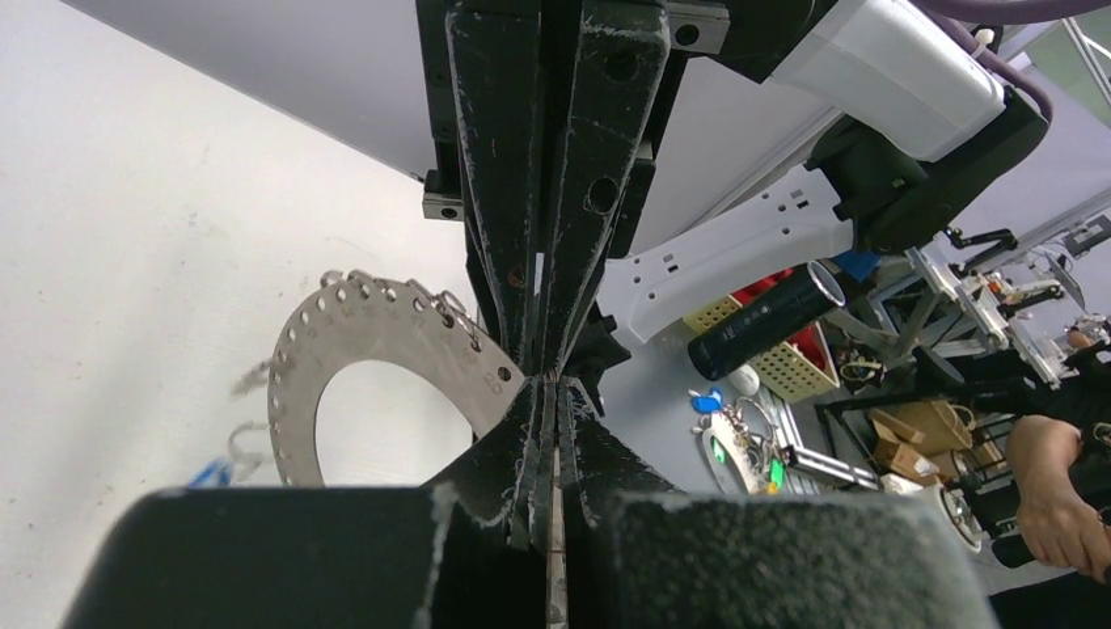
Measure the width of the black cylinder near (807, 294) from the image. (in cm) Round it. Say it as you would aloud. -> six centimetres
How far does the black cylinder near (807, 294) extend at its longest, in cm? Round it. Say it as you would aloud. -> twenty-one centimetres
